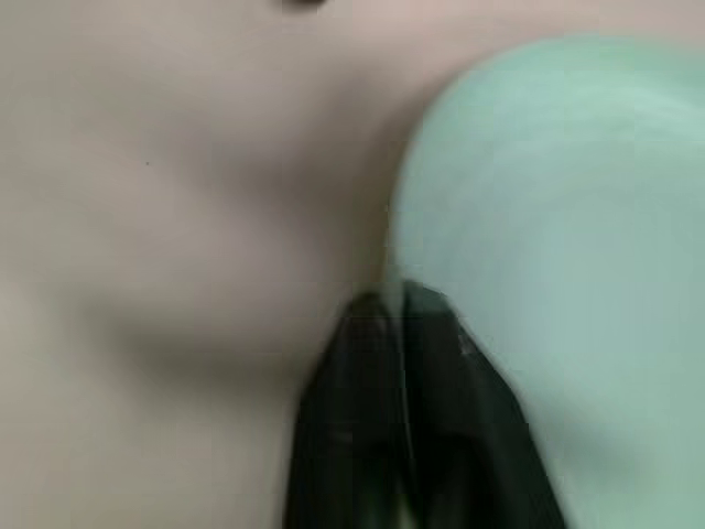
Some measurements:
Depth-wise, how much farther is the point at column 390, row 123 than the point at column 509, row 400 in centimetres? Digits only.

6.2

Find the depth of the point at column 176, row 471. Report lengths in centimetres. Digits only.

9.1

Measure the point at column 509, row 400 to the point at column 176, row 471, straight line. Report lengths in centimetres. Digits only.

6.9

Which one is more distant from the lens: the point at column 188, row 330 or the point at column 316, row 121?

point at column 316, row 121

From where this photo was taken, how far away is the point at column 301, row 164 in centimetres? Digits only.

11.9

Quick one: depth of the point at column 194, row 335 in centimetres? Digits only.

10.0

